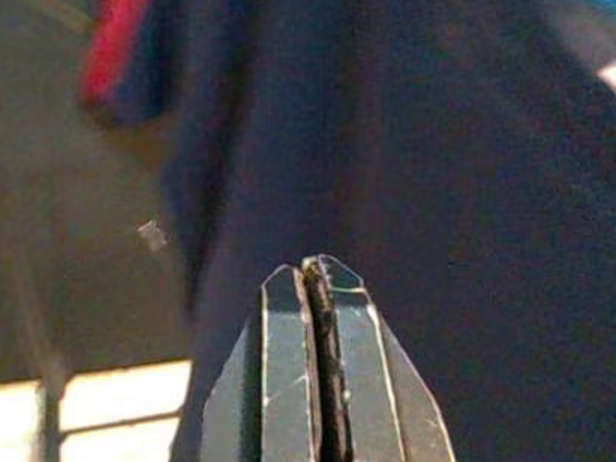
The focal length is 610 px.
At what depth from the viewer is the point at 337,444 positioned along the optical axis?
7.3cm

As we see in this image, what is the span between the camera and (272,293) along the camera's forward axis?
3.69 inches

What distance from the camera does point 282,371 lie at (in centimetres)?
7.9

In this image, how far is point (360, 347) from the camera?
83 millimetres

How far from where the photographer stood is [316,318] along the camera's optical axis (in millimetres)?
90

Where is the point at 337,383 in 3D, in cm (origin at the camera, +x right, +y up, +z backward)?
(0.4, -1.9, -7.8)

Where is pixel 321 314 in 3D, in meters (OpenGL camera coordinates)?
(0.002, -0.012, -0.090)

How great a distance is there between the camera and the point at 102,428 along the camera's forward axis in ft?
2.785

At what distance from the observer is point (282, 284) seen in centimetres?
9.7

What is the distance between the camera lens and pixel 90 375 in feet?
2.922

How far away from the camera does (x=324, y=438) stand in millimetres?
75
